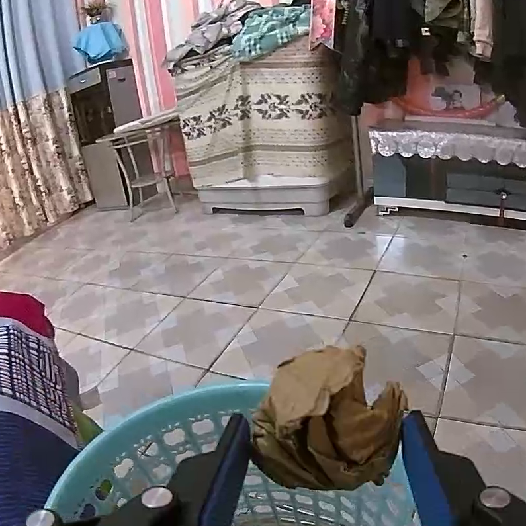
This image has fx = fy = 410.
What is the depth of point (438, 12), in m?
1.16
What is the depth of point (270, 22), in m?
1.39
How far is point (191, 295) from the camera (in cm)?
139.1
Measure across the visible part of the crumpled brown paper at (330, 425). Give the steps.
Real span ≈ 4.4 cm
Opposite edges: (327, 490), (334, 346)
Span in the image = sqrt((334 - 327)^2 + (490 - 346)^2) = 144 px
